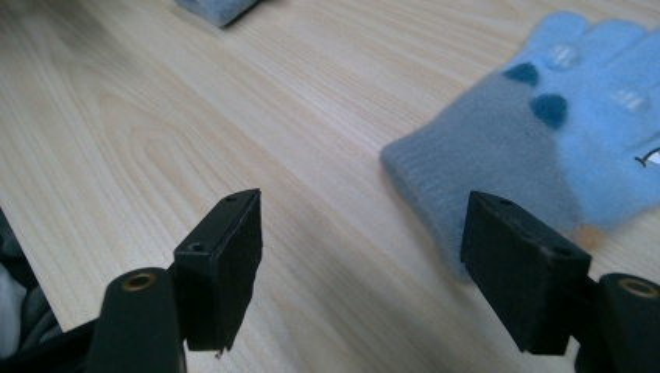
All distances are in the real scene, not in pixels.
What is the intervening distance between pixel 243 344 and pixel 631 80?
18.2cm

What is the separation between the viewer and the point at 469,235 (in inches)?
3.69

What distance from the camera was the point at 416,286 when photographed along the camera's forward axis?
0.116 m

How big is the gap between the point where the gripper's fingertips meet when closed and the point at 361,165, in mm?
32

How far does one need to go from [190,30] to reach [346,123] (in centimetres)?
12.1

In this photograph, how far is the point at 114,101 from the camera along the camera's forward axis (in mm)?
184

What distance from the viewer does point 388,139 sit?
0.143 m

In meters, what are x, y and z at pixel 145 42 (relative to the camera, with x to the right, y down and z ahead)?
(-0.111, -0.087, 0.203)

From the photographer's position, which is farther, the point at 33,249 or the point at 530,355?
the point at 33,249

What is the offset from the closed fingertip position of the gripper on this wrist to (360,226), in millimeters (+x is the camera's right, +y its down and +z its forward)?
(3, 9, 17)

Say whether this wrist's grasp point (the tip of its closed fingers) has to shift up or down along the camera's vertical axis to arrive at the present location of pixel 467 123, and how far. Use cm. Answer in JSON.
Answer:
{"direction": "up", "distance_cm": 3.2}

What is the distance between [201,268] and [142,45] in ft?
0.628

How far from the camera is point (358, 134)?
0.483ft

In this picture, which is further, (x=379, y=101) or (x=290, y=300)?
(x=379, y=101)

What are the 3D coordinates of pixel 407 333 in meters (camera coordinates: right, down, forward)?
(0.025, 0.048, 0.110)

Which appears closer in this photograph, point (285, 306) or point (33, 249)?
point (285, 306)

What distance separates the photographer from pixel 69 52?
0.212 meters

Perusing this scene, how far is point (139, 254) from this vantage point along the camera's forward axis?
140 millimetres

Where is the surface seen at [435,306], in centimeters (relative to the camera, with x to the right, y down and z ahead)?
(3.5, 4.0, 11.2)

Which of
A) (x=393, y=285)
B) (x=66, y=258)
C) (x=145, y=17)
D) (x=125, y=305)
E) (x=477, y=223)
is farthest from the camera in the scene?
(x=145, y=17)

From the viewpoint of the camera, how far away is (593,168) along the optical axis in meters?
0.123

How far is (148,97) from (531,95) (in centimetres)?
18.6

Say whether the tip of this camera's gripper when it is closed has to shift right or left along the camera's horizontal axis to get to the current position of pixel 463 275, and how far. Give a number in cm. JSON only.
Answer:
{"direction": "right", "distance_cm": 3.6}

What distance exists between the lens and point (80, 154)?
0.562 feet

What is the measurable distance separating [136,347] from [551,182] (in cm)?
13.5

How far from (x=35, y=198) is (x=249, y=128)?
111mm

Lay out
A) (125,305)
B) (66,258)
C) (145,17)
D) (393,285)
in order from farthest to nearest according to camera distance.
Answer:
(145,17), (66,258), (393,285), (125,305)
